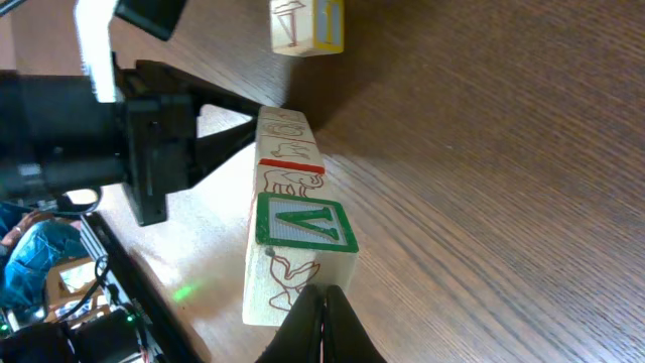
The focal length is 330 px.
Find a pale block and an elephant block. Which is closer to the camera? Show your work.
Pale block: at (307, 20), depth ≈ 17.2 cm
Elephant block: at (303, 246), depth ≈ 9.1 cm
Comparison: 9.1 < 17.2
Closer: elephant block
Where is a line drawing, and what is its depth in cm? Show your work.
Pixel: (289, 183)
Opposite edges: (265, 180), (320, 187)
Span in the image = √((320 - 265)² + (187 - 180)²) = 55 px
Physical span ≈ 2.1 cm
Depth = focal length · physical span / span in the image = 330 · 2.1 / 55 = 12.6 cm
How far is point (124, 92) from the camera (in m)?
0.139
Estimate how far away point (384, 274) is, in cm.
21.2
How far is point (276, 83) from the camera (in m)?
0.234
